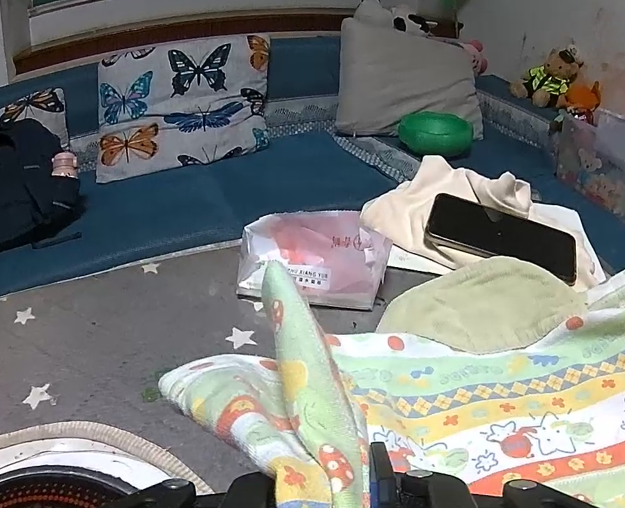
Going by depth from the camera, is the spot at 366,174 the nearer one relative to the spot at 574,314?

Nope

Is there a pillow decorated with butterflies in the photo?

Yes, a white pillow printed with colourful butterflies rests on the blue sofa.

Depth of the soft cloth at 569,413 from the viewer (inches)? Roughly is fine.

7 inches

Quick one: depth of the grey star mat at 26,349 (inches)? Roughly is fine.

14 inches

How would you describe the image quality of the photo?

The scene is adequately lit and most objects are clear enough to recognise, although fine details appear somewhat soft.

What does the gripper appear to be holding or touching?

The gripper appears to be holding a multicoloured patterned cloth, part of which rises in a pointed fold.

what depth is the spot at 256,506 at
I need it in inches. Roughly is fine.

3 inches

